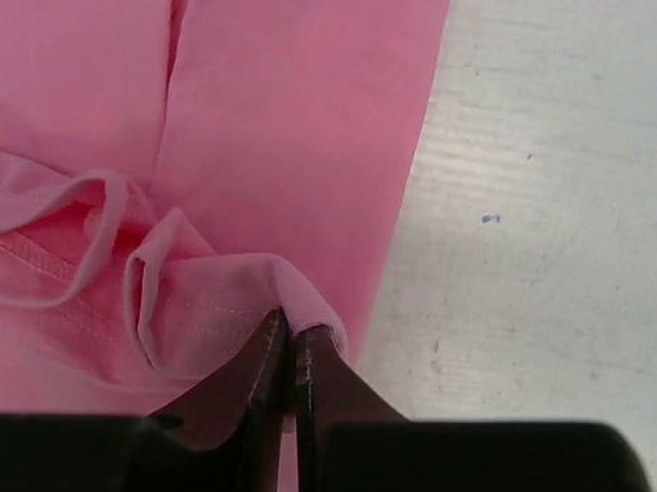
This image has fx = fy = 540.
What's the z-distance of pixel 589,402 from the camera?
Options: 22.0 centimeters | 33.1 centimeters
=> 22.0 centimeters
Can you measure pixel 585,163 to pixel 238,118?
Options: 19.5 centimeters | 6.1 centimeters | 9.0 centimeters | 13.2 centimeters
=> 13.2 centimeters
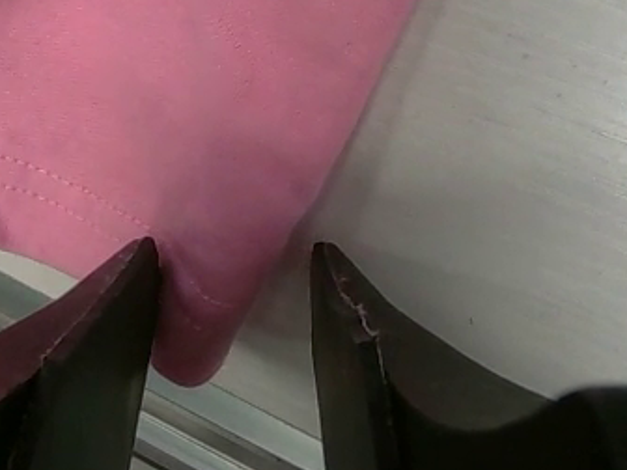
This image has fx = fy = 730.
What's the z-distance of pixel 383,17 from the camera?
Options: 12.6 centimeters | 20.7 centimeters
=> 12.6 centimeters
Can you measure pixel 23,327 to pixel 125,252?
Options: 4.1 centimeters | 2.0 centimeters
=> 4.1 centimeters
